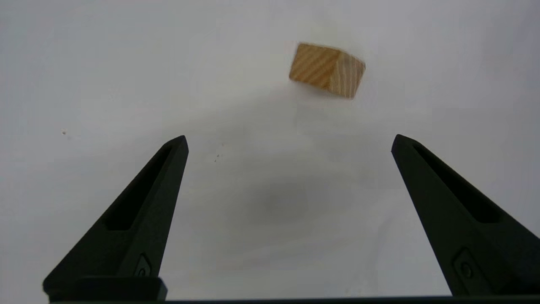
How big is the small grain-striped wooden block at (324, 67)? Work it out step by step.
Actual span ≈ 4.7 cm
Edge pixels: (294, 58), (360, 79)
Apparent span = sqrt((360 - 294)^2 + (79 - 58)^2) = 69 px
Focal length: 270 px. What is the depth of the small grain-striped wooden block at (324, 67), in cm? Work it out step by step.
Depth = focal length * actual span / apparent span = 270 * 4.7 / 69 = 18.4 cm
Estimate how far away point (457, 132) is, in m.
0.196
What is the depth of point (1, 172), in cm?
21.5
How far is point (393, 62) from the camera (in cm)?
18.6
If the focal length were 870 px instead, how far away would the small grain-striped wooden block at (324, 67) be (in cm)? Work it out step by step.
Depth = focal length * actual span / apparent span = 870 * 4.7 / 69 = 59.3 cm
